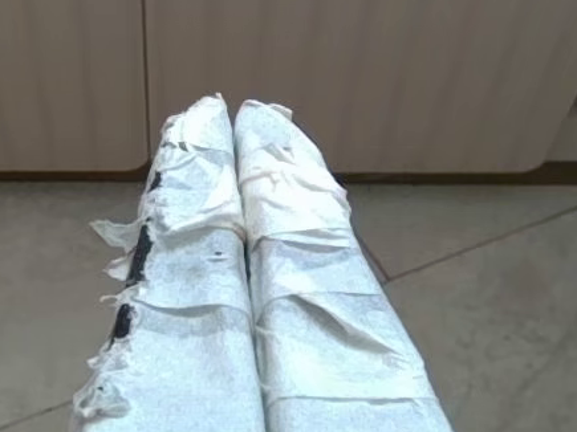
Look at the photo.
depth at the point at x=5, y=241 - 90.2 cm
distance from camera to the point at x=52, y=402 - 79.0 cm
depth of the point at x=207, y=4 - 74.9 cm
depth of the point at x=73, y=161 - 89.4 cm
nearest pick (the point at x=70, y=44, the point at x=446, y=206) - the point at x=70, y=44
